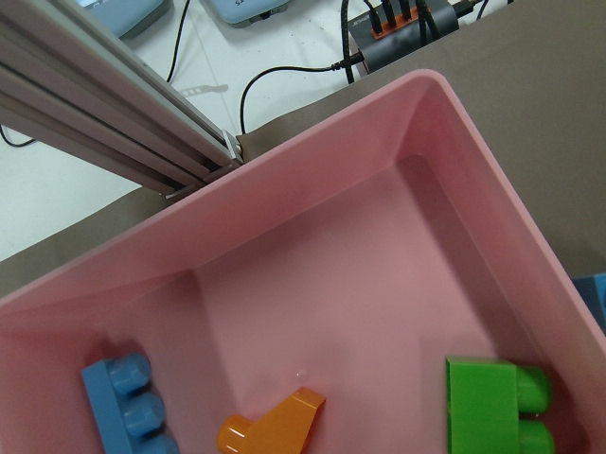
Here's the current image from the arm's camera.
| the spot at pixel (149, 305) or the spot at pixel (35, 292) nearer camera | spot at pixel (35, 292) |
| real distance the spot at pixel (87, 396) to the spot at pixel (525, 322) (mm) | 319 |
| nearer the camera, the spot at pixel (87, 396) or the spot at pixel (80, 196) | spot at pixel (87, 396) |
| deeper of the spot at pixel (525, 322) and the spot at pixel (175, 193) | spot at pixel (175, 193) |
